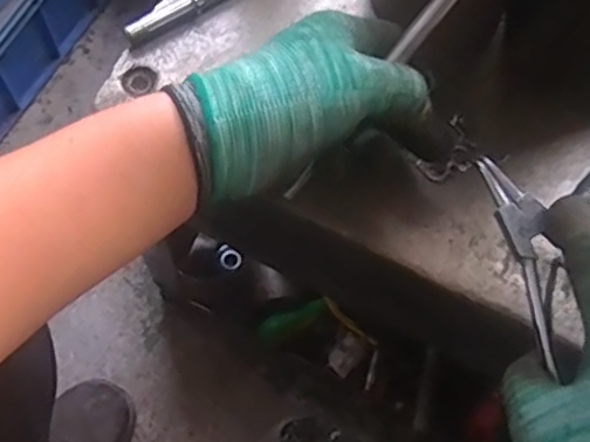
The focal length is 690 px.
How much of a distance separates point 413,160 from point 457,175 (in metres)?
0.027

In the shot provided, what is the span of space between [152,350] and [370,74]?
56.5cm

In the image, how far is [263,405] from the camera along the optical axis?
795 millimetres

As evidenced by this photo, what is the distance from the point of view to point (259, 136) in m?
0.317

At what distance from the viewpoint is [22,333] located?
31.4cm

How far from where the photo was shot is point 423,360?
76.6cm

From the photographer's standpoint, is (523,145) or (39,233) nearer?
(39,233)

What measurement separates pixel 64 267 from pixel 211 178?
0.259 feet

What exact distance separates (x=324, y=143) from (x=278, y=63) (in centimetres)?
4.3

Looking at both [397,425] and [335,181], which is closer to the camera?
[335,181]

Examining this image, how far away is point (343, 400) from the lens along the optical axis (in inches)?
31.09

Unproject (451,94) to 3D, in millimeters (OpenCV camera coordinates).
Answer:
(95, -77, 439)

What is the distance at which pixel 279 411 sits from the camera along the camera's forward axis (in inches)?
31.24

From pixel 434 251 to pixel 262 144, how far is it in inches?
5.44

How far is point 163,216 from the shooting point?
0.325 m

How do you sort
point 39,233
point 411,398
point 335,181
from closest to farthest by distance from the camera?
point 39,233 → point 335,181 → point 411,398

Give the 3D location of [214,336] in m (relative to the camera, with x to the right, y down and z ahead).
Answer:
(-0.096, 0.137, 0.813)

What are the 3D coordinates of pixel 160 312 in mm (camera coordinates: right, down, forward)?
(-161, 110, 819)

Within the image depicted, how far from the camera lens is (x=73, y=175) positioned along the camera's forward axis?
0.295m

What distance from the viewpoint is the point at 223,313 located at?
2.682 feet

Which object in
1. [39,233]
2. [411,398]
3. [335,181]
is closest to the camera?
[39,233]

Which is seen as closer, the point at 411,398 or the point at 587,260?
the point at 587,260

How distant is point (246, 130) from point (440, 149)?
12.8 centimetres
